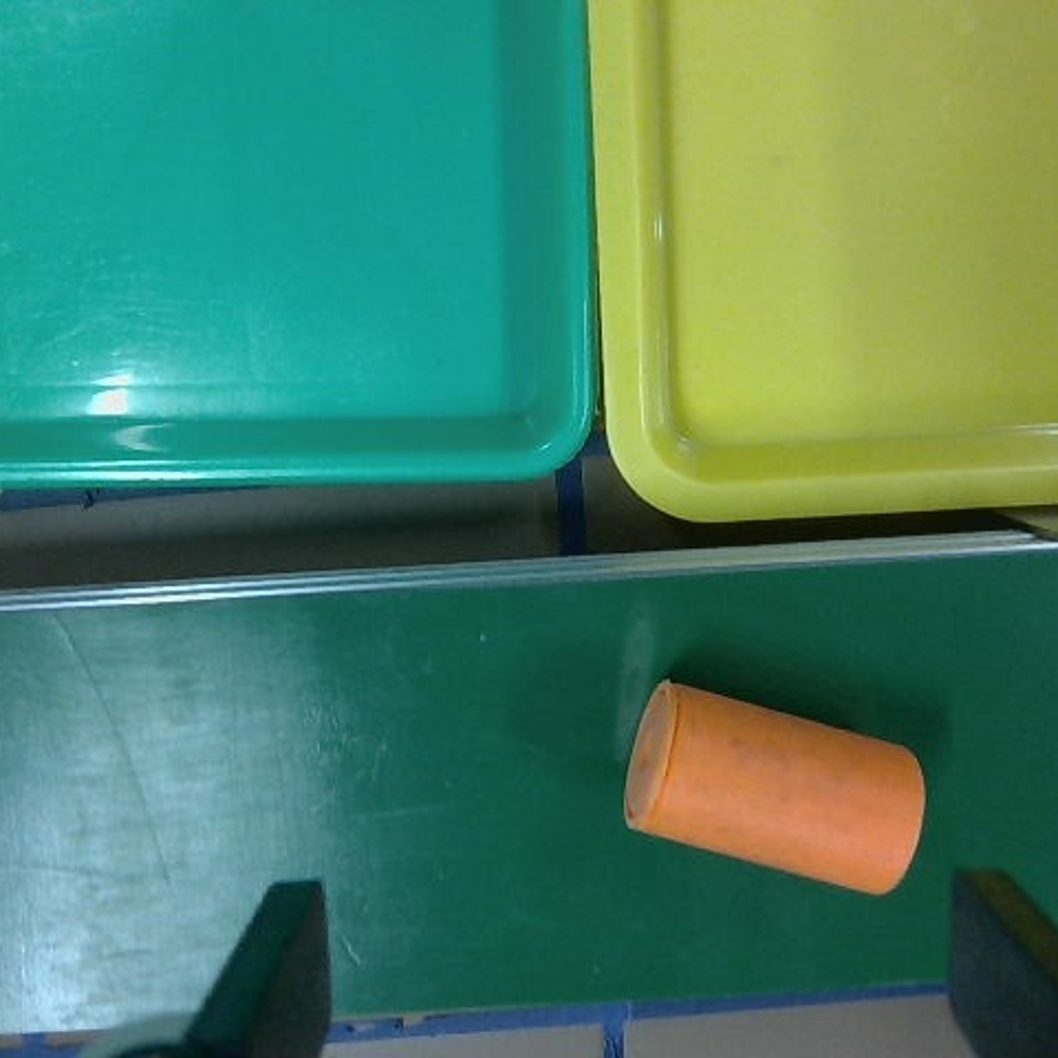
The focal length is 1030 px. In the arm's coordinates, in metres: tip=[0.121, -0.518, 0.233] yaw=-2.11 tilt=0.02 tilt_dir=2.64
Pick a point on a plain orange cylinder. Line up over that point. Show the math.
Plain orange cylinder: at (783, 792)
Spot straight below the gripper: (593, 638)
Offset right in the picture: about 0.055 m
Offset up in the picture: about -0.043 m
Picture right, in the arm's axes = (cos(yaw), sin(yaw)) = (cos(-2.11), sin(-2.11)) = (-0.513, -0.858)
Picture up, in the arm's axes = (-sin(yaw), cos(yaw)) = (0.858, -0.513)
Move = offset right * picture right + offset up * picture up = 0.055 * (-0.513, -0.858) + (-0.043) * (0.858, -0.513) = (-0.065, -0.025) m
Target = tip + move = (0.121, -0.518) + (-0.065, -0.025) = (0.056, -0.543) m
Distance to move = sqrt((-0.065)^2 + (-0.025)^2) = 0.070 m
Already lined up (within 0.02 m)? 0.070 >= 0.02, so no
